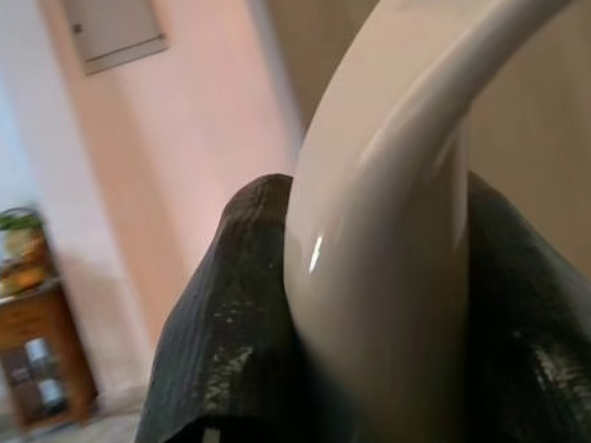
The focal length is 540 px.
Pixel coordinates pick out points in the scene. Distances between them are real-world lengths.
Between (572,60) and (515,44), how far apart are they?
714 millimetres

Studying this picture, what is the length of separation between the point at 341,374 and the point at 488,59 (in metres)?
0.044

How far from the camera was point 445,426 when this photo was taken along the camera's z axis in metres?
0.063

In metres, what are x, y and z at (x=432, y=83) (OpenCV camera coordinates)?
(0.018, -0.018, 0.071)

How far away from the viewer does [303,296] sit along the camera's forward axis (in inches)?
2.34

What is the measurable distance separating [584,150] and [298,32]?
0.404 meters

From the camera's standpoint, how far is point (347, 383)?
61mm

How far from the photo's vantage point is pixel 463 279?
61 millimetres

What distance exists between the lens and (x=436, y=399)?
62 mm

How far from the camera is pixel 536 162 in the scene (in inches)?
27.18

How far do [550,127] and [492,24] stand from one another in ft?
2.285

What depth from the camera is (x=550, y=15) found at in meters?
0.067

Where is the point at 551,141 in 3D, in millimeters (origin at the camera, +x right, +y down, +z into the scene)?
(333, -105, 688)

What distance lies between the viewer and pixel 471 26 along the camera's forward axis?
69 mm

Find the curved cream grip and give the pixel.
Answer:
(409, 208)
